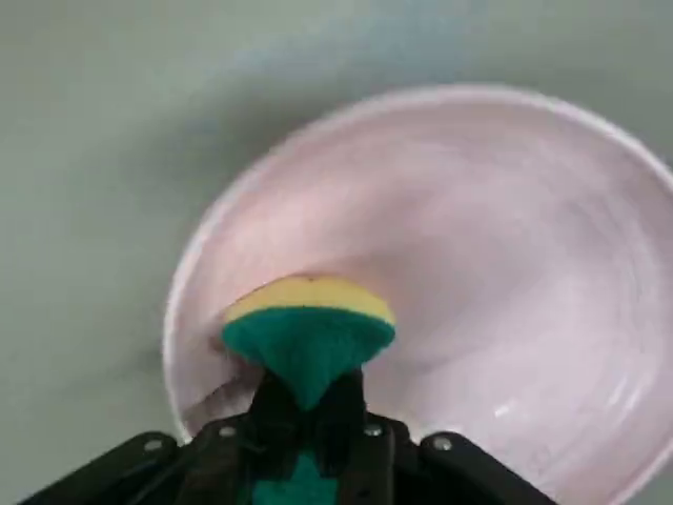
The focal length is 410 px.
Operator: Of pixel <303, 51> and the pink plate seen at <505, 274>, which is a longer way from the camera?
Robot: pink plate seen at <505, 274>
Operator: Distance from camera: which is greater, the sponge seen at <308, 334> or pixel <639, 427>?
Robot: pixel <639, 427>
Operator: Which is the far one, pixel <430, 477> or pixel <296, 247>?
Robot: pixel <296, 247>
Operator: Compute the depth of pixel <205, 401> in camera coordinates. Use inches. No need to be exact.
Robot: 6
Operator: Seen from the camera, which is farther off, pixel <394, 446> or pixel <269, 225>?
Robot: pixel <269, 225>
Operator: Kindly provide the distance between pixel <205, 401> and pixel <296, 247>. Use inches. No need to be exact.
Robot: 3
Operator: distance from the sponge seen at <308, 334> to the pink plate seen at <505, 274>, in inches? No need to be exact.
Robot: 3
